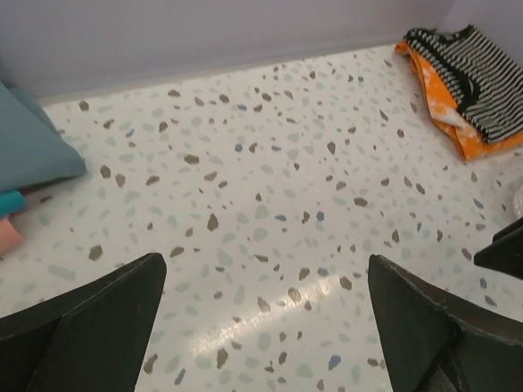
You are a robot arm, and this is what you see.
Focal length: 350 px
State the distance between the gripper fingertips and the blue cloth near (x=8, y=202). Reply in plain English.
=> The fingertips are 0.334 m from the blue cloth near (x=8, y=202).
